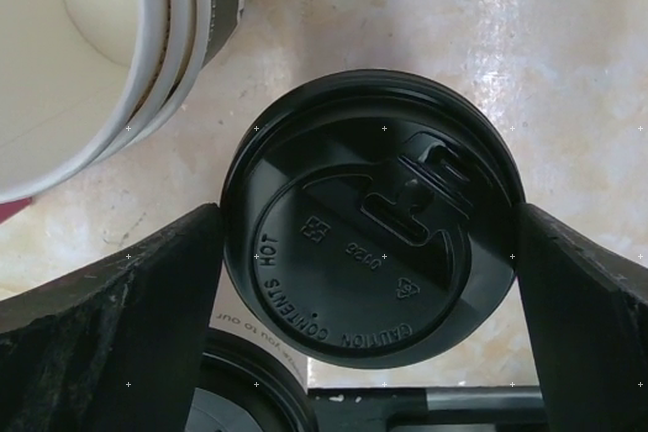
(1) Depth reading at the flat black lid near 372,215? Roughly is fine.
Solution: about 137 mm
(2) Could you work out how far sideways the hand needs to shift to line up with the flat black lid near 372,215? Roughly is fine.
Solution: right by 1 mm
